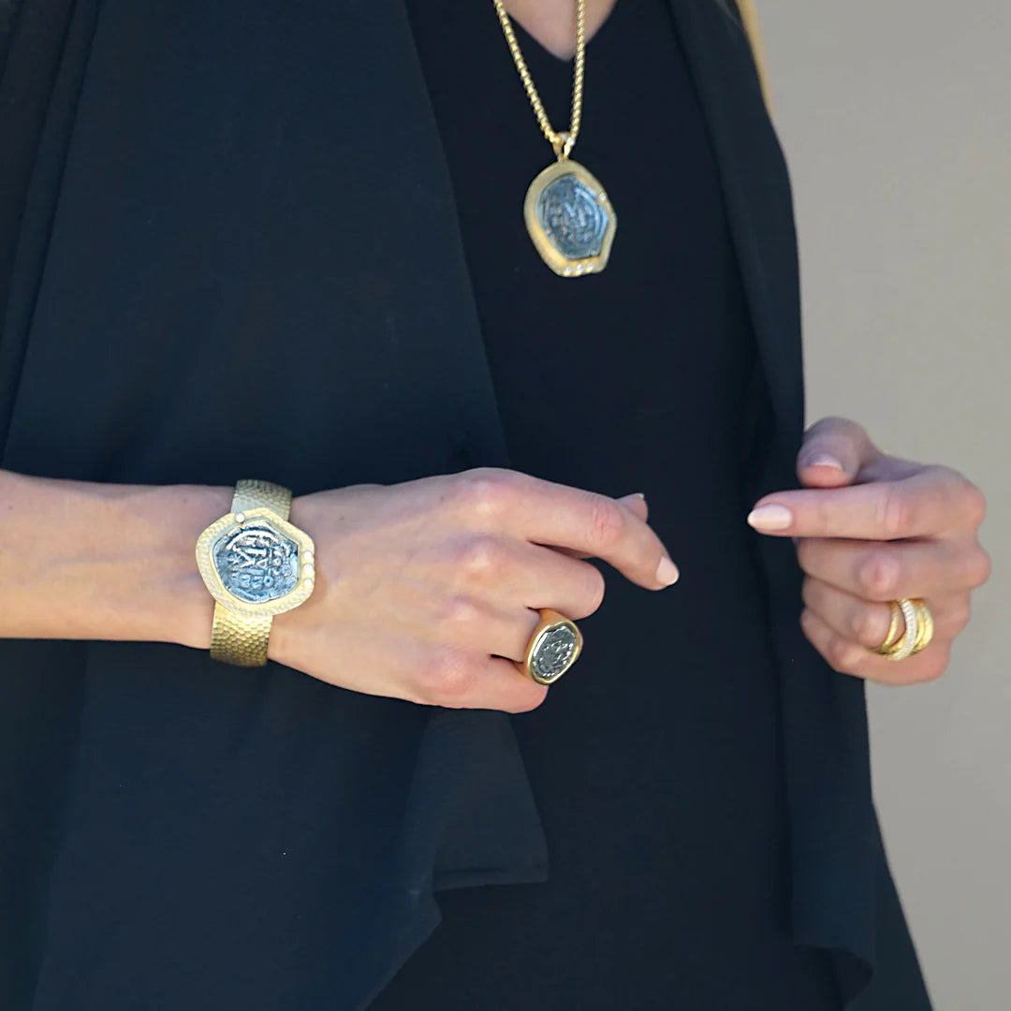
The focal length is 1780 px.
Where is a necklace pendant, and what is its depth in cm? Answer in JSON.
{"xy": [570, 219], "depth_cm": 60.1}
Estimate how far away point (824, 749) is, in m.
0.655
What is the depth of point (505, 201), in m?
0.602
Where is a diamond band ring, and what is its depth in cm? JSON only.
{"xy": [909, 629], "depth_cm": 63.1}
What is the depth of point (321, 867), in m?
0.535
